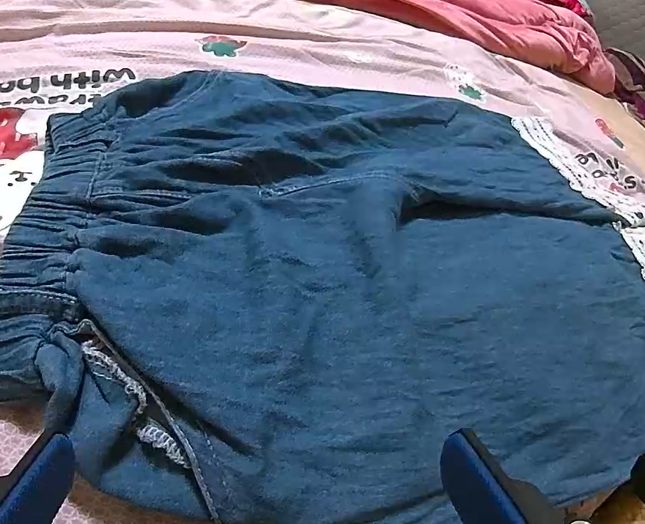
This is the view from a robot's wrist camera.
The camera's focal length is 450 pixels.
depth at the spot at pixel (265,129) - 27.8 cm
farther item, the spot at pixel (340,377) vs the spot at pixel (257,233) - The spot at pixel (257,233)
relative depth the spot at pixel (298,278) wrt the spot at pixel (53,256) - 4.1 cm
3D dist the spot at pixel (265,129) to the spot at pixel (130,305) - 16.9 cm
